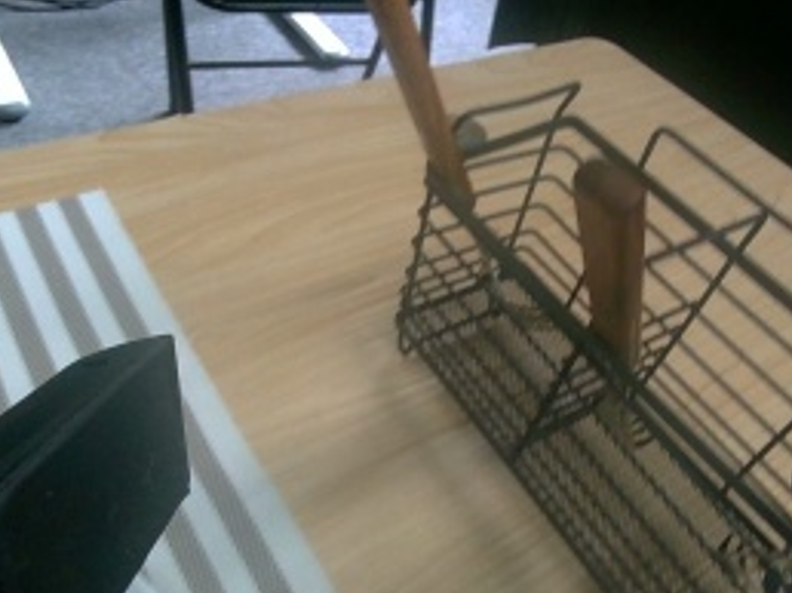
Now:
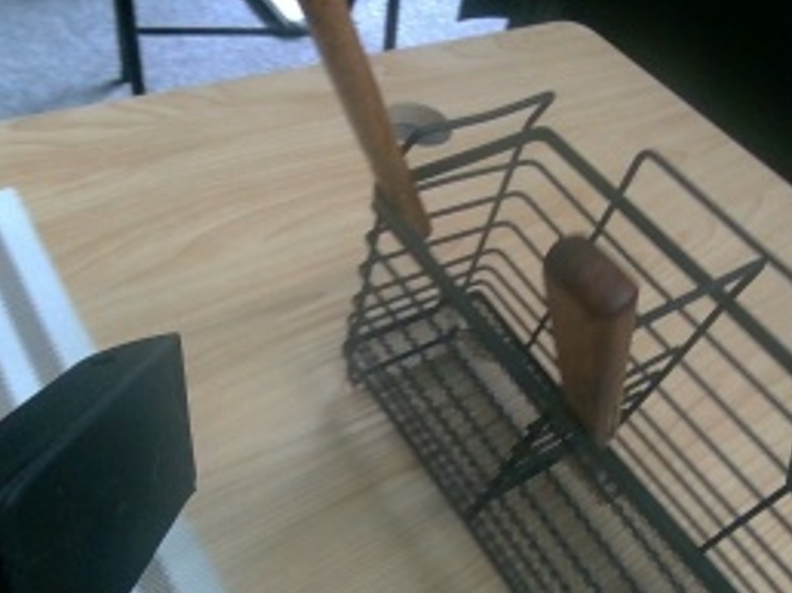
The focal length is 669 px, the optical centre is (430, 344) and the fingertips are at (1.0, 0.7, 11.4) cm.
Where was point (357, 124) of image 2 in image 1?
[413, 106]
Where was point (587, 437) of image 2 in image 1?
[618, 361]
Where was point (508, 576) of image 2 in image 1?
[551, 513]
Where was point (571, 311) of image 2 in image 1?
[593, 213]
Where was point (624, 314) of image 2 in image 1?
[635, 214]
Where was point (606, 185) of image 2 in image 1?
[626, 162]
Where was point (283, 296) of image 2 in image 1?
[340, 279]
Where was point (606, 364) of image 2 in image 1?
[625, 266]
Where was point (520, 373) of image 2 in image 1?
[562, 321]
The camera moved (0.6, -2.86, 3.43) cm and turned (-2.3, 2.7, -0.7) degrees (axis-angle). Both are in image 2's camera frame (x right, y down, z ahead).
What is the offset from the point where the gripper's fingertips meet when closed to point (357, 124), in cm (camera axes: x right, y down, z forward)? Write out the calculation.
Same point in image 1: (413, 106)
Lens distortion: small
Without the rotation = (413, 106) rotated by (2.3, -2.7, 0.7) degrees = (384, 74)
Parallax in y = 74 − 124 = -50 px
Pixels from centre = 74 − 344 = -270 px
Depth = (focal length × move down − pixels from centre × move ahead) / parallax = (669 × (-2.86) − (-270) × 3.43) / (-50) = (-1913.34 − (-926.1)) / (-50) = -987.24 / (-50) = 19.7 cm
Right of the camera = (x − centre x) × depth / focal length = (357 − 430) × 19.7 / 669 = -2.1 cm
Down from the camera = (y − centre y) × depth / focal length = (124 − 344) × 19.7 / 669 = -6.5 cm
From the fingertips = (right, down, depth) − fingertips = (-2.1, -6.5, 19.7) − (1.0, 0.7, 11.4) = (-3.1, -7.2, 8.3) cm
If I closed now, would that point be between the fingertips? no
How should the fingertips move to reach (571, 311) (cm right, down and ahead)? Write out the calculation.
Same point in image 1: (593, 213)
Lens distortion: small
Without the rotation = (593, 213) rotated by (2.3, -2.7, 0.7) degrees = (563, 188)
Parallax in y = 188 − 311 = -123 px
Pixels from centre = 188 − 344 = -156 px
Depth = (focal length × move down − pixels from centre × move ahead) / parallax = (669 × (-2.86) − (-156) × 3.43) / (-123) = (-1913.34 − (-535.08)) / (-123) = -1378.26 / (-123) = 11.2 cm
Right of the camera = (x − centre x) × depth / focal length = (571 − 430) × 11.2 / 669 = 2.4 cm
Down from the camera = (y − centre y) × depth / focal length = (311 − 344) × 11.2 / 669 = -0.6 cm
From the fingertips = (right, down, depth) − fingertips = (2.4, -0.6, 11.2) − (1.0, 0.7, 11.4) = (1.4, -1.3, -0.2) cm
If I closed now, would that point be between the fingertips? maybe
